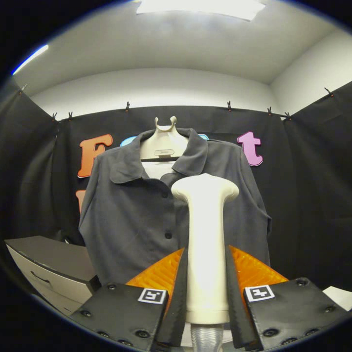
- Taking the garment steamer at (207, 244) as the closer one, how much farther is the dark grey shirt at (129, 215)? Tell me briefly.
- It's 8.0 inches farther away.
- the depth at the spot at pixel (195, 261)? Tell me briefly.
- 4.2 inches or so.
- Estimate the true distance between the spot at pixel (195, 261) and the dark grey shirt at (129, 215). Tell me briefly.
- It comes to 9.5 inches.
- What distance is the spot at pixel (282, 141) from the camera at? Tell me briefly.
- The spot at pixel (282, 141) sits about 39.7 inches away.
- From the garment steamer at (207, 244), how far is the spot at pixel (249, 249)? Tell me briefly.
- Best guess: 8.8 inches.
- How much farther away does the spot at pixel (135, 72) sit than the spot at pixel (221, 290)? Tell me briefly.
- The spot at pixel (135, 72) is farther by 52.5 inches.
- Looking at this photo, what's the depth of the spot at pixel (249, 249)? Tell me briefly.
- I'd say 10.6 inches.
